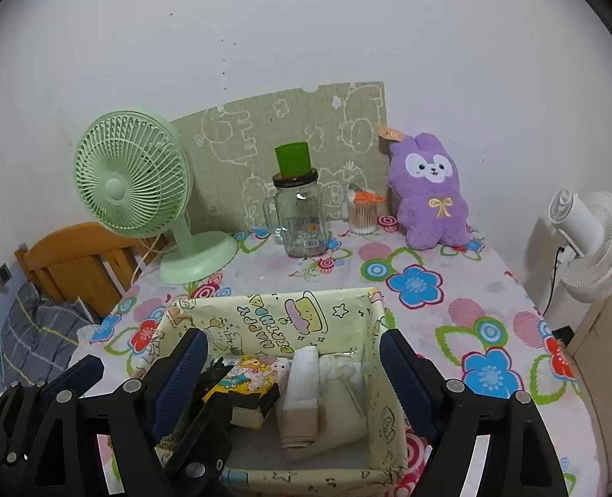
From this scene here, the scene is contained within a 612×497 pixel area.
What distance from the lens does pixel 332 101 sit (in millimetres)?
441

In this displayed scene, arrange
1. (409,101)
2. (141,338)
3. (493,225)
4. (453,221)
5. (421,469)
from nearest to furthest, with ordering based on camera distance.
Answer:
(421,469), (141,338), (453,221), (409,101), (493,225)

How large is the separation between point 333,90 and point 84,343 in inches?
32.18

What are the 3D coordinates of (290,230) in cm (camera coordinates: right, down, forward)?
(-2.5, -2.8, 42.0)

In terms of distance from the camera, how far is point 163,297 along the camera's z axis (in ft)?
1.340

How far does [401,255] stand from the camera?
40.9 cm

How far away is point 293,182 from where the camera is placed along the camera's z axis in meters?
0.379

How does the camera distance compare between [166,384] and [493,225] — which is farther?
[493,225]

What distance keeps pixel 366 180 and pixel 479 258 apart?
0.885ft

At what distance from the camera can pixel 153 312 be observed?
37.6 cm

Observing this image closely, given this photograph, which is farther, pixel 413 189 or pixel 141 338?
pixel 413 189

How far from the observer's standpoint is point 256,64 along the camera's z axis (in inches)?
15.90

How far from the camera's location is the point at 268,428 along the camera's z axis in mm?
198

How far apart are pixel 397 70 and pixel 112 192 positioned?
0.531m

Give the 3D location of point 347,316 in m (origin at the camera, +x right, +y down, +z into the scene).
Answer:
(0.037, 0.059, 0.221)

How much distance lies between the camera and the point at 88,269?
0.645 metres

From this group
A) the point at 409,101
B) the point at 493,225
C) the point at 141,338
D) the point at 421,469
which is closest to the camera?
the point at 421,469

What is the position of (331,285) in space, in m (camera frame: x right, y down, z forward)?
(0.037, 0.054, 0.376)

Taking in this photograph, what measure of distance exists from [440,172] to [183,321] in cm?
44.0

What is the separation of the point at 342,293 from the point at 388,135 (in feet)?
1.191

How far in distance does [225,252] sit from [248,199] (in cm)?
13.9

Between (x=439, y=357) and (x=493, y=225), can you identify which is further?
(x=493, y=225)

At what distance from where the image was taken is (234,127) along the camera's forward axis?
1.553 ft
